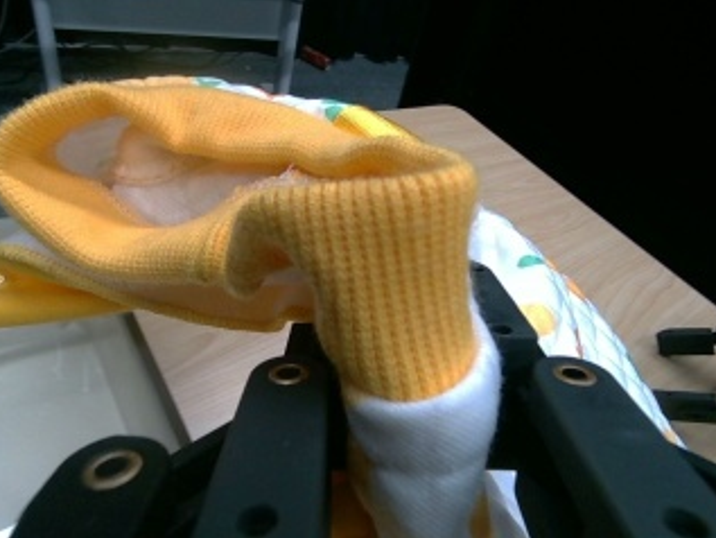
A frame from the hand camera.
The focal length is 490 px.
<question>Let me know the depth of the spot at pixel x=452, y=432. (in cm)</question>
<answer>Somewhere near 6.8 cm.</answer>
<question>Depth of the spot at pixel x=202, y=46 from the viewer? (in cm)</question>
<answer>The depth is 197.7 cm.</answer>
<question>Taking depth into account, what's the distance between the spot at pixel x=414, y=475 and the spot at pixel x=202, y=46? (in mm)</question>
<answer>About 2217 mm.</answer>
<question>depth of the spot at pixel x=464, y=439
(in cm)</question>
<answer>It's roughly 6.9 cm from the lens.</answer>
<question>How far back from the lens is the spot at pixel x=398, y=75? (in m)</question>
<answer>Roughly 2.389 m.</answer>
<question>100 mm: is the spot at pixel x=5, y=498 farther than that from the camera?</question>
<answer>yes</answer>
